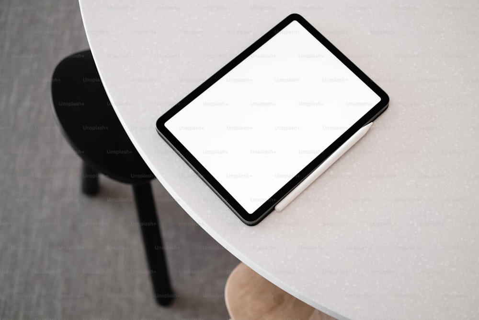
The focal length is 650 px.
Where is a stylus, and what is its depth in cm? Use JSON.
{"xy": [322, 167], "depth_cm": 84.5}
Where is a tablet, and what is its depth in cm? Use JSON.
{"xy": [271, 117], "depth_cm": 86.9}
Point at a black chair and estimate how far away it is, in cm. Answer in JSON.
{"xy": [107, 152], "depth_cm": 113.7}
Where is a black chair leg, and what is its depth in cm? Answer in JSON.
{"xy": [153, 242], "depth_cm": 134.3}
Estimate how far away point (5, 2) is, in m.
1.77
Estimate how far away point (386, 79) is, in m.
0.91
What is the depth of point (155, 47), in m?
0.92
